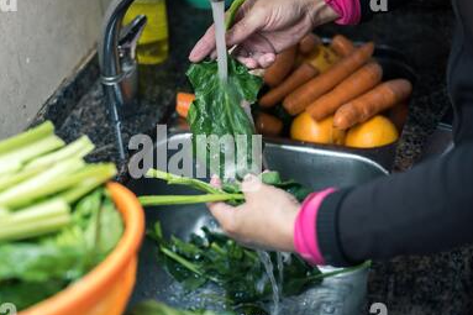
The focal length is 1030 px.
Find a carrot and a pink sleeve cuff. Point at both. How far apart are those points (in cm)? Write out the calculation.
Carrot: pixel (327, 79), depth ≈ 153.9 cm
Pink sleeve cuff: pixel (309, 227), depth ≈ 109.6 cm
Gap across the image ≈ 21.2 cm
Depth gap = 153.9 − 109.6 = 44.3 cm
Distance = √(gap across the image² + depth gap²) = √(21.2² + 44.3²) = 49.1 cm
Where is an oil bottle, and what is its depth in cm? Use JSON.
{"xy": [153, 27], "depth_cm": 159.4}
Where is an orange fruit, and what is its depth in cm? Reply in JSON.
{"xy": [372, 134], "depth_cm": 147.7}
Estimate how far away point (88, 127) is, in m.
1.50
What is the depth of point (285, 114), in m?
1.55
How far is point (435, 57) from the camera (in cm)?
163.3
